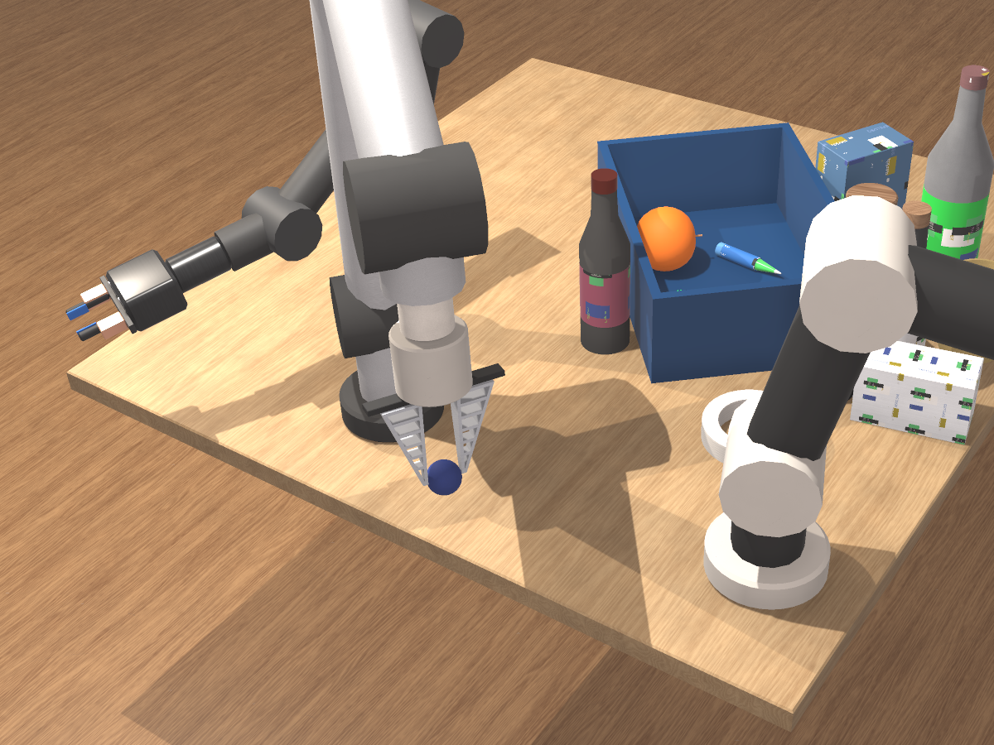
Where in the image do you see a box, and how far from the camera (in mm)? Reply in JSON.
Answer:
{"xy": [919, 391], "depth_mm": 1559}

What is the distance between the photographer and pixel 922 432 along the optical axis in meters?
1.589

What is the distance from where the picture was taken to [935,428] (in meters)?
1.579

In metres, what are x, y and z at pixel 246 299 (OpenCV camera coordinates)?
(-0.327, -0.096, 1.878)

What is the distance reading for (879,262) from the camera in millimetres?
1148

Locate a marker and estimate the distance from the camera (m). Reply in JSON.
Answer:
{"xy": [743, 258], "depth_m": 1.864}

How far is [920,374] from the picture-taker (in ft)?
5.097

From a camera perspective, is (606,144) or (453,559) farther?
(606,144)

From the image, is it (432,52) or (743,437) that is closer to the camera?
(743,437)

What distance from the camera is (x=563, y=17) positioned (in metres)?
4.295

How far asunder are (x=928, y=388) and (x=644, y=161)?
0.555 meters

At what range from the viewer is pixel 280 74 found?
4.079 metres

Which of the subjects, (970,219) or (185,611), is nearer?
(970,219)

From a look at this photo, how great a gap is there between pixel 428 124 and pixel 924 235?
2.153 feet

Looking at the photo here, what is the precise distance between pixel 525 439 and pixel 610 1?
3022 millimetres

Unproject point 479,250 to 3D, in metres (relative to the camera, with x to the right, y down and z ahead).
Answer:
(-0.014, -0.096, 1.136)

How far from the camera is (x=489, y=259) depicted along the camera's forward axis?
192.5cm

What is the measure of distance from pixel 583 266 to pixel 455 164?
59.1cm

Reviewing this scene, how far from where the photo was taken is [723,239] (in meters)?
1.929
